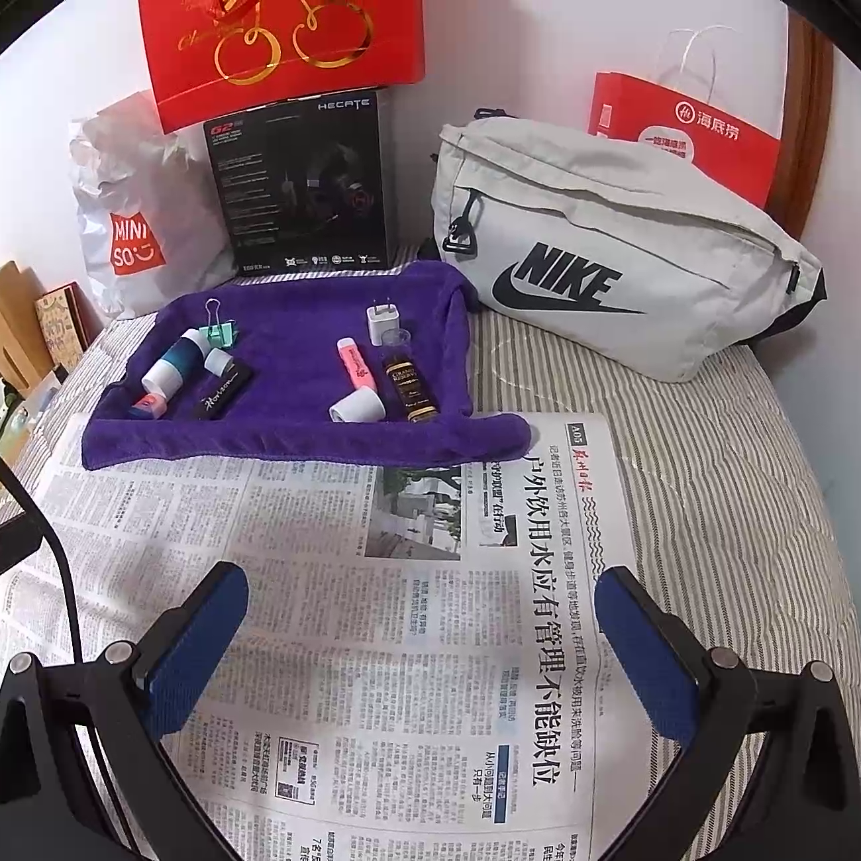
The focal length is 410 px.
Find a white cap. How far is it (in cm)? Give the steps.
Location: (360, 405)
Endpoints: (333, 405), (382, 404)
Apparent span = sqrt((382 - 333)**2 + (405 - 404)**2) = 49 px
Real span ~ 3.6 cm
Depth = focal length * real span / apparent span = 410 * 3.6 / 49 = 30.1 cm
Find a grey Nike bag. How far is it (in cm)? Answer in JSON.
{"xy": [607, 243], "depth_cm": 29.1}
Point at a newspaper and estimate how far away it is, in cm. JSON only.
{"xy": [419, 689], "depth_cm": 19.7}
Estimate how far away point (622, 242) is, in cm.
28.4
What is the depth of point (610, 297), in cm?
31.1
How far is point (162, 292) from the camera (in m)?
0.43
